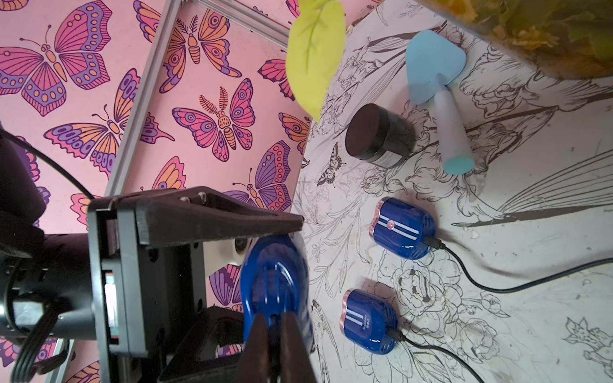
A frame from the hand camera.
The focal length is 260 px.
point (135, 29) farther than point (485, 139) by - 0.269m
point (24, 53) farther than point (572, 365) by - 0.263m
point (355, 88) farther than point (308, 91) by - 0.407m
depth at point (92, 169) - 0.526m
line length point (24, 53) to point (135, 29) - 0.224m
